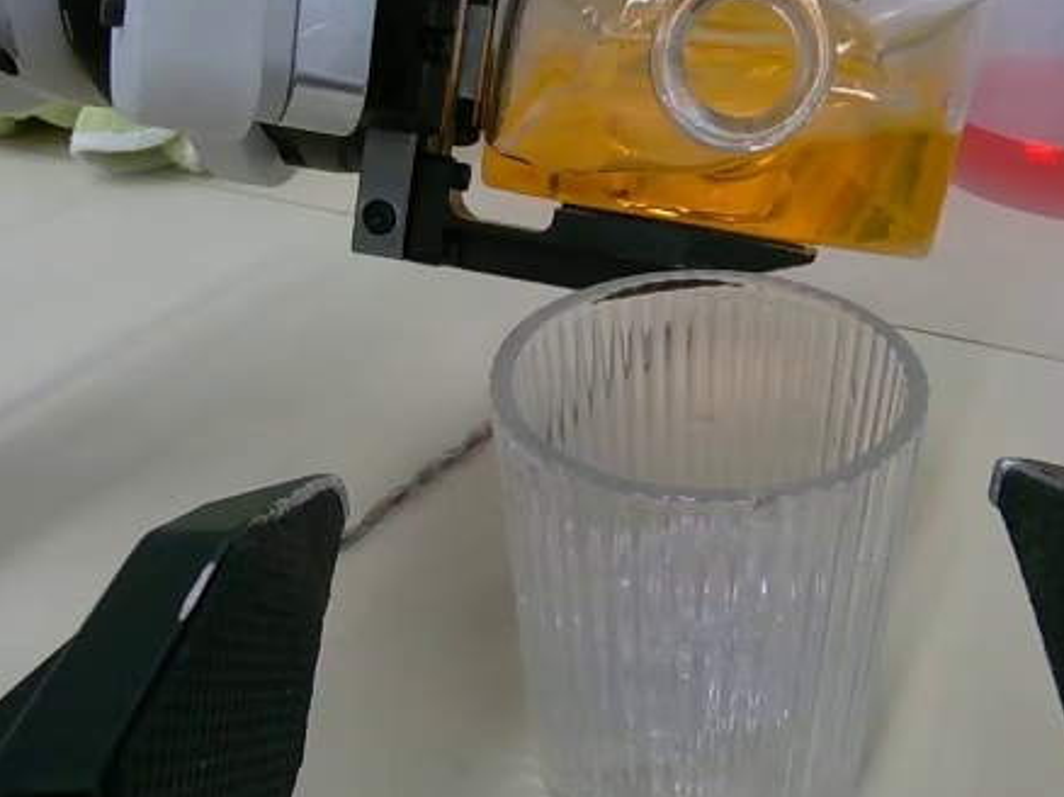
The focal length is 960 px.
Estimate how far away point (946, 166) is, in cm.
16.8
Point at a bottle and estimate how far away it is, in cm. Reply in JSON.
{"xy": [754, 86], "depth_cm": 16.3}
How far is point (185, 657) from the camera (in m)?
0.065
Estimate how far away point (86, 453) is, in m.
0.297
